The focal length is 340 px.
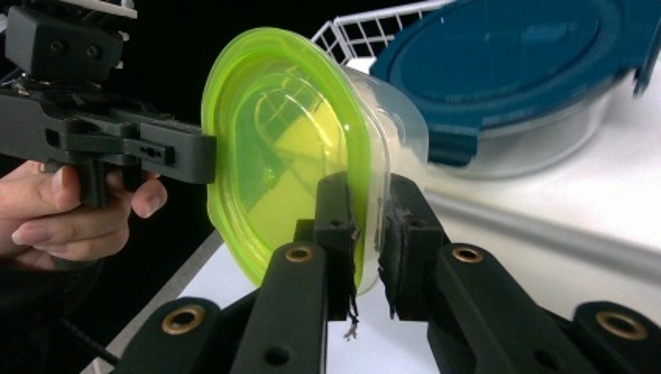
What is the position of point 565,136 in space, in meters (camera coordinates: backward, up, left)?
(-0.438, 0.065, -0.306)

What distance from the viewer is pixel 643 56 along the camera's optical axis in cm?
15.1

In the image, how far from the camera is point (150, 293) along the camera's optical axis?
1334 mm

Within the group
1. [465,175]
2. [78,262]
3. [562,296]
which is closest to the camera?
[78,262]

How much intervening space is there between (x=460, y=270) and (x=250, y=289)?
50.9cm

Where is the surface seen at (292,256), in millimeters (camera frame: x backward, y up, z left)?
(-73, -15, 8)

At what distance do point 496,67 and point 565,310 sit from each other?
257 millimetres

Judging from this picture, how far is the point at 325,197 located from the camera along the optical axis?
0.092 meters

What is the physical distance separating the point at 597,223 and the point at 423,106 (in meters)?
0.283

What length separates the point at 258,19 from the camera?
1234 millimetres

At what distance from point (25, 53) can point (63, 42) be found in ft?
0.062

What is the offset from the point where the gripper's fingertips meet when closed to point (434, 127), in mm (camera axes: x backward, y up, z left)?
(-70, 39, -47)

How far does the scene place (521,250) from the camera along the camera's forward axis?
1.201ft

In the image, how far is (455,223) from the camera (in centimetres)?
42.1

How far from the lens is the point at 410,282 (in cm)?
7.8

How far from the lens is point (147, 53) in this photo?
1.020 meters

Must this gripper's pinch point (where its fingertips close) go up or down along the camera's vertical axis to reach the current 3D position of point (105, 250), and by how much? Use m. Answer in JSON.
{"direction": "down", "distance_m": 0.036}

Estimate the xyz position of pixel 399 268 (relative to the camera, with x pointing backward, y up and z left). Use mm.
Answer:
(-78, -19, -16)

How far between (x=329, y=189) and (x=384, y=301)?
35.7cm

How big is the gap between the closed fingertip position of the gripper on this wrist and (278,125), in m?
0.040

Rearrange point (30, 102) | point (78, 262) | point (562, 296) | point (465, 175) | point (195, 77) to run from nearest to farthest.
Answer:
point (30, 102) → point (78, 262) → point (562, 296) → point (465, 175) → point (195, 77)

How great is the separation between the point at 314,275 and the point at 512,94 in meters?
0.156

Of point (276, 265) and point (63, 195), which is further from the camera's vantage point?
point (63, 195)

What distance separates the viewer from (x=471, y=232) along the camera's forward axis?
1.328 feet

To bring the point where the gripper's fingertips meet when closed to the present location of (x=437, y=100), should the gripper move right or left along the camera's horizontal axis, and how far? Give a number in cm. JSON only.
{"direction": "right", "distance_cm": 5.3}

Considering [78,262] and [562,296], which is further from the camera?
[562,296]
